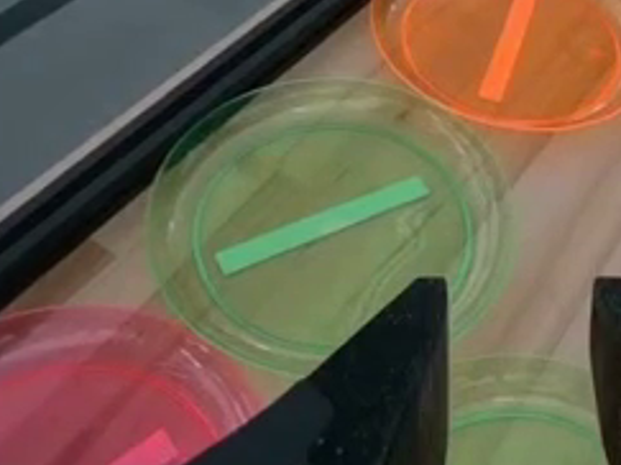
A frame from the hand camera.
What distance separates point (x=484, y=141) from the camera?
=> approx. 0.398 m
How far is point (x=116, y=210) beyond point (x=543, y=417) as seen from the camera?
=> approx. 0.065 m
In this photo, does point (x=277, y=70) lie less than 0.8 m from the point the shot was taken from? Write 1 for yes and 0 for no.
=> 1
Determine whether point (x=267, y=256) is positioned at a distance of less than 0.5 m from the camera. Write 1 for yes and 0 for no.
=> 1
Depth to point (x=85, y=274), please.
=> approx. 0.360 m
Looking at this photo, what's the depth of point (x=215, y=374)?
=> approx. 0.332 m
